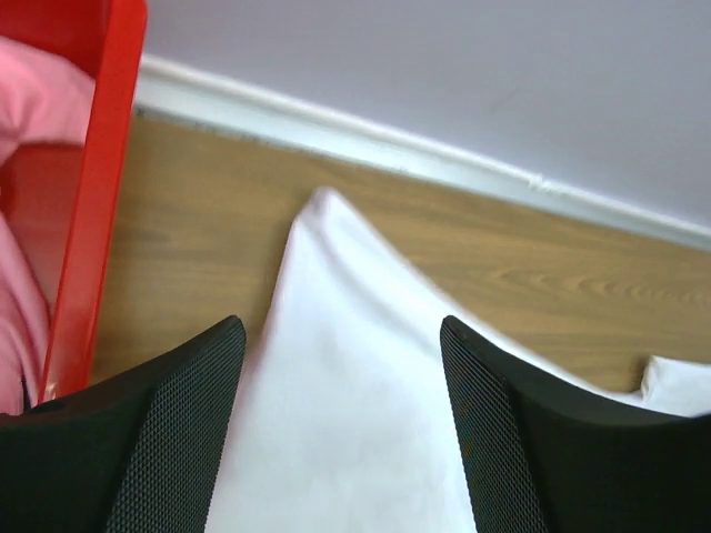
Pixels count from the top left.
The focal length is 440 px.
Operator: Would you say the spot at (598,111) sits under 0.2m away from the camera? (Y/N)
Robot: N.
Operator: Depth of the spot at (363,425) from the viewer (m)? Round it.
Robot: ~0.27m.
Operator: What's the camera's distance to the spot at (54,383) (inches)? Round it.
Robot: ~6in.
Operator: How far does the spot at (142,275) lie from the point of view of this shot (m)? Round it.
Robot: ~0.24m.
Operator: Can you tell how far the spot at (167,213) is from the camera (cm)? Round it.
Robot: ~25cm.
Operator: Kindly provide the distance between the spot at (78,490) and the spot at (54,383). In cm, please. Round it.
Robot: ~10cm.
